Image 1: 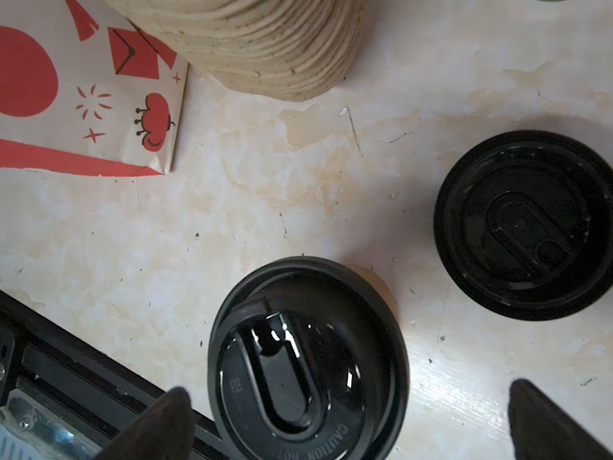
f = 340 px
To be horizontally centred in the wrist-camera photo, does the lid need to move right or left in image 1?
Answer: left
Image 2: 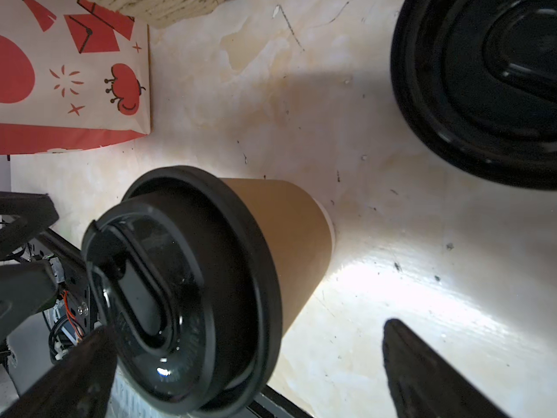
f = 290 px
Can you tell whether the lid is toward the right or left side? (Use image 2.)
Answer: left
